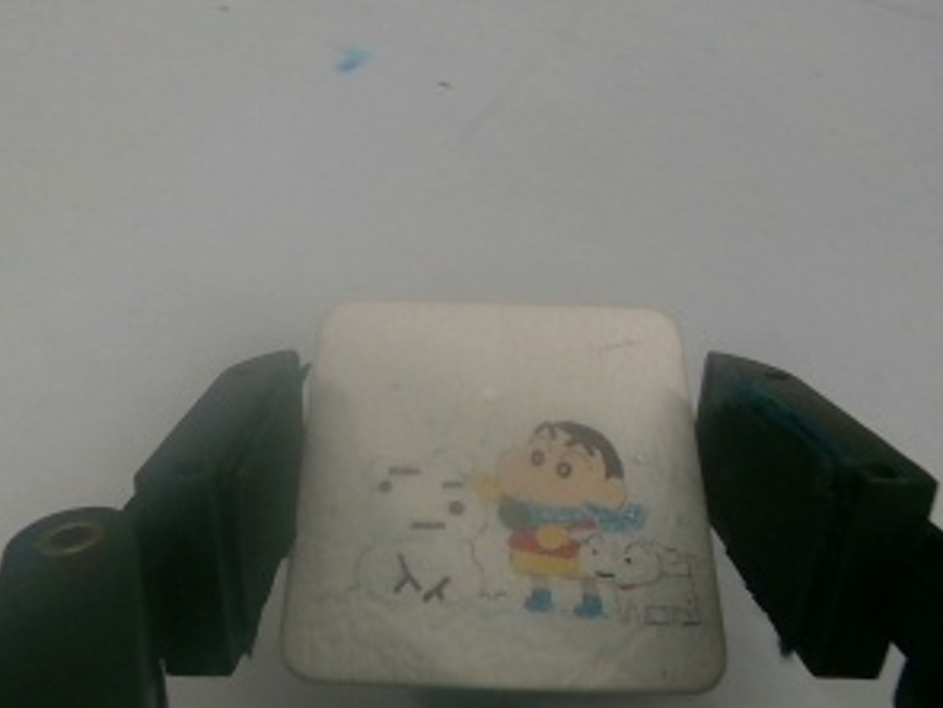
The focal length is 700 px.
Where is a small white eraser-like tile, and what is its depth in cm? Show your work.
Pixel: (504, 550)
Opposite edges: (300, 493), (701, 501)
Size in the image = sqrt((701 - 300)^2 + (501 - 493)^2) = 401 px
Physical size: about 4.9 cm
Distance = focal length * physical size / size in the image = 700 * 4.9 / 401 = 8.6 cm
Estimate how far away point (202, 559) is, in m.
0.067
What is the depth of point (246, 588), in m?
0.072
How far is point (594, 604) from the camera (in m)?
0.079
